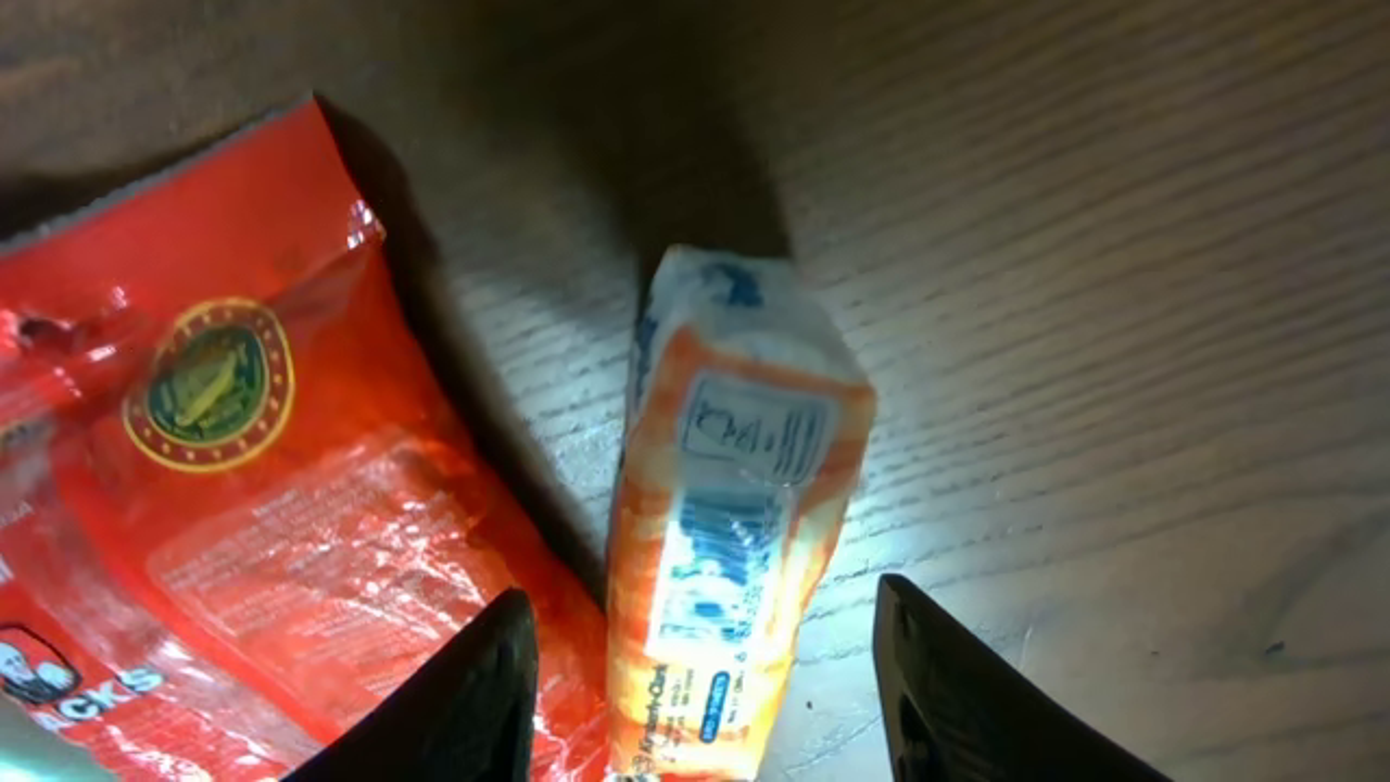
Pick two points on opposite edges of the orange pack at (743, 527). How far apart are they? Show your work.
Physical size ≈ 3.1 cm
Opposite edges: (613, 508), (837, 541)
Apparent size = sqrt((837 - 613)^2 + (541 - 508)^2) = 226 px
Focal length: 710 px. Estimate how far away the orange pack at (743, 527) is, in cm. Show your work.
Depth = focal length * physical size / apparent size = 710 * 3.1 / 226 = 9.7 cm
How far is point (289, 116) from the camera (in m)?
0.115
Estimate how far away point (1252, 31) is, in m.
0.118
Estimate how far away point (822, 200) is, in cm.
12.6
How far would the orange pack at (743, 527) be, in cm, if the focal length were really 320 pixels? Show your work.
Depth = focal length * physical size / apparent size = 320 * 3.1 / 226 = 4.4 cm
